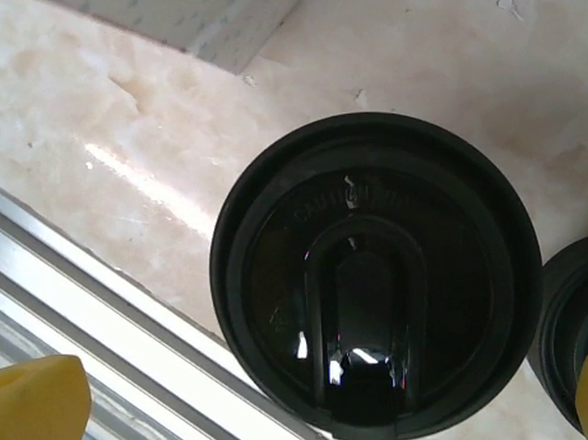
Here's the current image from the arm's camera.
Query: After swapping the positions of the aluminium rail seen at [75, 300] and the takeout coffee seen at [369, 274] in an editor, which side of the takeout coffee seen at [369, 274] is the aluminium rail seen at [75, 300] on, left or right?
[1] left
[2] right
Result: [2] right
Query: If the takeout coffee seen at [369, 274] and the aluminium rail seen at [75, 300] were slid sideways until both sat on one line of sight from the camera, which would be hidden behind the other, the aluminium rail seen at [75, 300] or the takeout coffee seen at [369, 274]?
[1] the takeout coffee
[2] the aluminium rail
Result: [2] the aluminium rail
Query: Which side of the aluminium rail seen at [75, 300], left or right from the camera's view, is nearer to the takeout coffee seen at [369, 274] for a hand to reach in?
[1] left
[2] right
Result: [2] right
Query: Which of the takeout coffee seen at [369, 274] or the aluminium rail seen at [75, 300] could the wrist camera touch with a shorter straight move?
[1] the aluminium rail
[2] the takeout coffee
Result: [2] the takeout coffee
